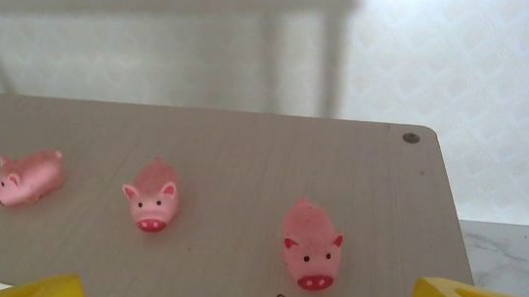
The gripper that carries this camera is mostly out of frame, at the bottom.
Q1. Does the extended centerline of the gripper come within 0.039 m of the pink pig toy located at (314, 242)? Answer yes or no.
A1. no

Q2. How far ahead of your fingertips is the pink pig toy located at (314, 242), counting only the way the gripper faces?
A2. 0.089 m

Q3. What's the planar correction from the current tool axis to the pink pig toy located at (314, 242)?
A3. 0.034 m to the right, 0.054 m down

